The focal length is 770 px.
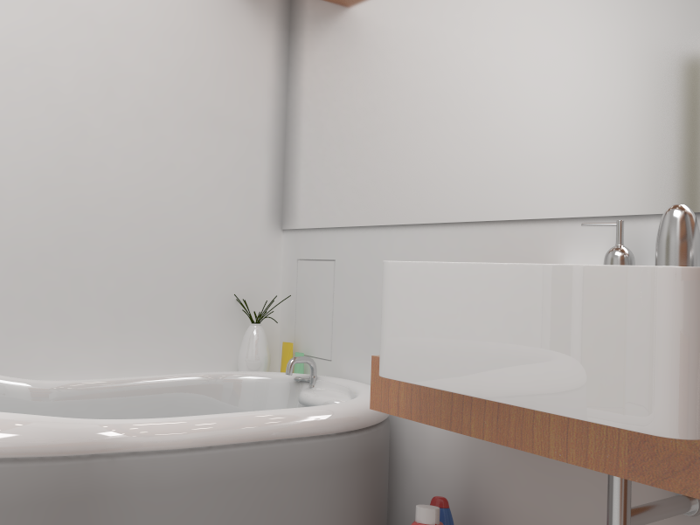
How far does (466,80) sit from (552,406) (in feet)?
3.86

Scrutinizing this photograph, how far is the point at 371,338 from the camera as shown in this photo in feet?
7.83

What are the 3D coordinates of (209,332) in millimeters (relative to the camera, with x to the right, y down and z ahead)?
(-482, 239, 2683)

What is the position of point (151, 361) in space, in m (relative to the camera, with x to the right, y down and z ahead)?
(-0.65, 0.32, 2.57)

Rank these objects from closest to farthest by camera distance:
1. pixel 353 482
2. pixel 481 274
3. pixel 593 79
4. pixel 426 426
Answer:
pixel 481 274, pixel 593 79, pixel 353 482, pixel 426 426

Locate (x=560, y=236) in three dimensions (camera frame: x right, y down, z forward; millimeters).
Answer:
(494, -61, 1802)

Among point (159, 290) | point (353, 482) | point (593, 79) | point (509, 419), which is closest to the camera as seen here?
point (509, 419)

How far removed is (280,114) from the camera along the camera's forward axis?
9.29 ft

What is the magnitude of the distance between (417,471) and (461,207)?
0.75 meters

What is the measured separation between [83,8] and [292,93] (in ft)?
2.48

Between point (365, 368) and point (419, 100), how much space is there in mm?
832

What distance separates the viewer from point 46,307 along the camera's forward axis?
238cm

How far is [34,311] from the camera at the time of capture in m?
2.36

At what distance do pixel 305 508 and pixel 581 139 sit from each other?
107cm

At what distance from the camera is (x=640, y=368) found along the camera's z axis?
101 cm

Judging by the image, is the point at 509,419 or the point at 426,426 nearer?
the point at 509,419

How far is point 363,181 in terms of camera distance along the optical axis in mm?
2435

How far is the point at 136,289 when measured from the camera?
2534 millimetres

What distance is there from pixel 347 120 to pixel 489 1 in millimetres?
676

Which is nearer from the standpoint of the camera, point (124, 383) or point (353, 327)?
point (124, 383)

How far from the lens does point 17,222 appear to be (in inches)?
91.4

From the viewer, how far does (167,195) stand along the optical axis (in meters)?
2.59

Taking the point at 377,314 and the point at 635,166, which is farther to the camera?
the point at 377,314
